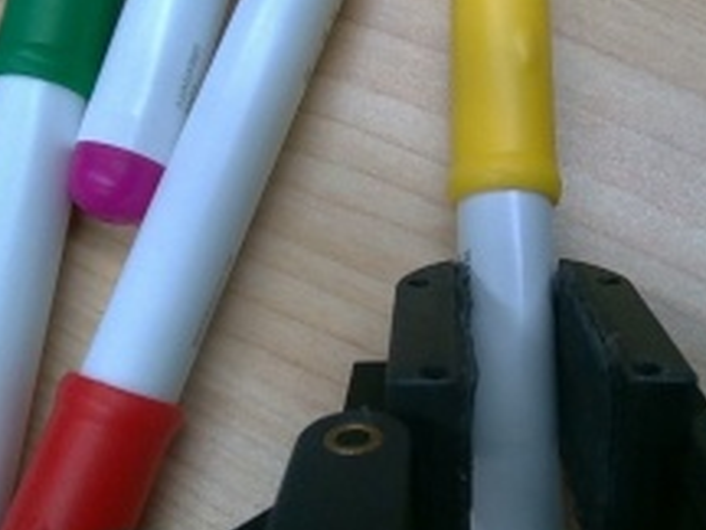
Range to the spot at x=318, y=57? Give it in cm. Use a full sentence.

The estimated depth of the spot at x=318, y=57 from the camera is 12.1 centimetres.

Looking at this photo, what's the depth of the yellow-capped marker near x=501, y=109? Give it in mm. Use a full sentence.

The estimated depth of the yellow-capped marker near x=501, y=109 from the camera is 89 millimetres.

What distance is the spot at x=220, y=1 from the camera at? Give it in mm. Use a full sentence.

The distance between the lens and the spot at x=220, y=1 is 122 millimetres.

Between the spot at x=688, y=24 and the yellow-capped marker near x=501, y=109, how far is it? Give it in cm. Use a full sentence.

The yellow-capped marker near x=501, y=109 and the spot at x=688, y=24 sit about 5.6 centimetres from each other.

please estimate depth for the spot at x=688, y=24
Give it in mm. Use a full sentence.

The spot at x=688, y=24 appears at a camera distance of 120 millimetres.

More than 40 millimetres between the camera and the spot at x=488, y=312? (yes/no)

yes

